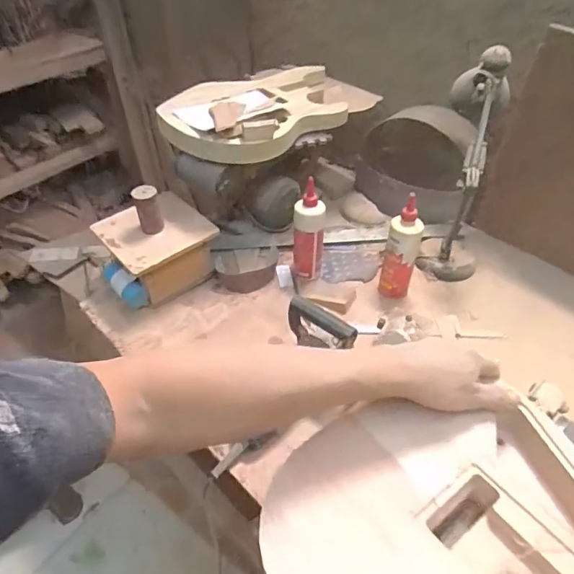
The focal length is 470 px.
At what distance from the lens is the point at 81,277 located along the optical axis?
1.52 m

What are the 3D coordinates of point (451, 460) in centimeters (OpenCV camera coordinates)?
(15.0, 15.7, 42.8)

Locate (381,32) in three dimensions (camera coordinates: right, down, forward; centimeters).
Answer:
(29.6, -79.8, 147.9)

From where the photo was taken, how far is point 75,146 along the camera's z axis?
5.829 feet

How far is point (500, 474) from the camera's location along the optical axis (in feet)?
1.39

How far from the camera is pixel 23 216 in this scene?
67.61 inches

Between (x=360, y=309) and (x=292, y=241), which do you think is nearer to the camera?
(x=360, y=309)

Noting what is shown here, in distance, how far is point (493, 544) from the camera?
39.1 centimetres

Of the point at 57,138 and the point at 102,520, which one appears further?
the point at 57,138

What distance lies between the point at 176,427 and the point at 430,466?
0.23m

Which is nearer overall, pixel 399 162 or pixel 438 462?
pixel 438 462

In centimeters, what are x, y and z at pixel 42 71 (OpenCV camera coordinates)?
(-78.0, -69.0, 150.5)

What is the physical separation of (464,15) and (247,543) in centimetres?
146.1

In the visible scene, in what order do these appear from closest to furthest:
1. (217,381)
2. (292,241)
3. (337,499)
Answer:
(217,381)
(337,499)
(292,241)

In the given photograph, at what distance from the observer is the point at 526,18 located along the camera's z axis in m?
0.98

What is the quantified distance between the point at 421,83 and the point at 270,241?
1.912 ft

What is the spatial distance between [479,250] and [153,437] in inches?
39.23

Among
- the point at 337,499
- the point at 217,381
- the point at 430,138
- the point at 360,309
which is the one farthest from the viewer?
the point at 430,138

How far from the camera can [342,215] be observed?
1240 millimetres

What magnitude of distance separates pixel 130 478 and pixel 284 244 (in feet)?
2.79

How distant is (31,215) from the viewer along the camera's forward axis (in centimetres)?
173.2

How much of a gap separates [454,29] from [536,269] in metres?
0.61

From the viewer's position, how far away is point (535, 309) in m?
1.02
